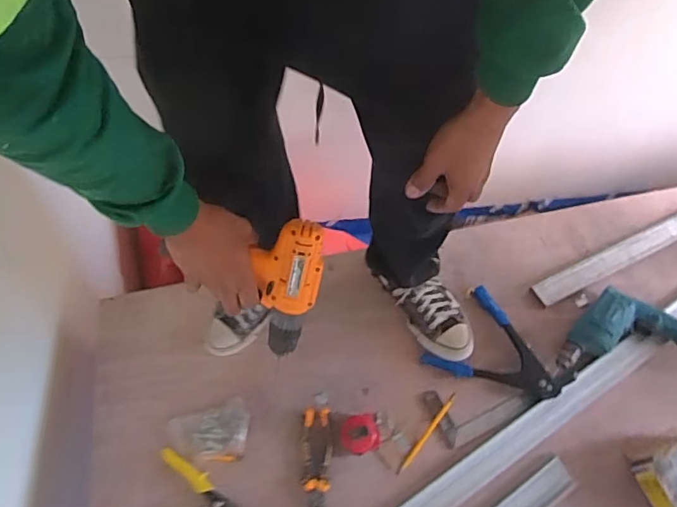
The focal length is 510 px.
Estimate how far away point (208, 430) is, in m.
0.919
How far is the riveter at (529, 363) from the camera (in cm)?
99.6
